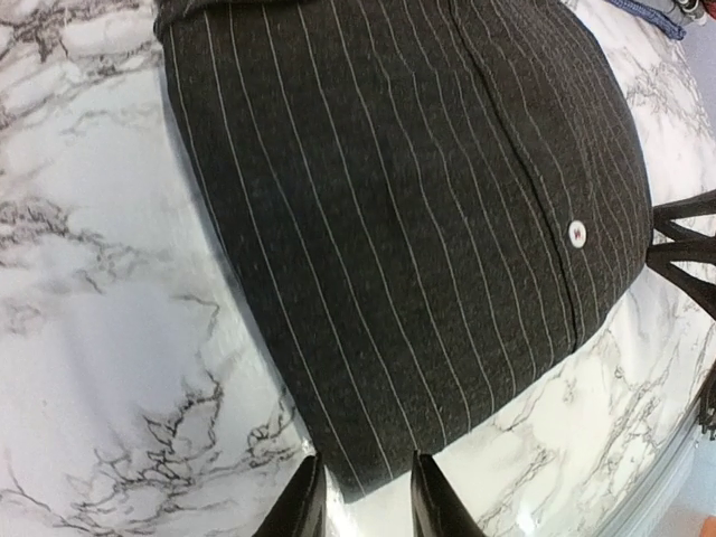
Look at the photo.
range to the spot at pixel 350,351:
126 millimetres
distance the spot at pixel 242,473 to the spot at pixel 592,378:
203 millimetres
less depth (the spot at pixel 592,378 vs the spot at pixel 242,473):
the spot at pixel 242,473
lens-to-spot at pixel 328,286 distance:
124 millimetres
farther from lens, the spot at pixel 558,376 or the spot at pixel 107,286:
the spot at pixel 558,376
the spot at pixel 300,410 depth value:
123 millimetres
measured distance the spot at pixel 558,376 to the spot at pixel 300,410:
145 millimetres
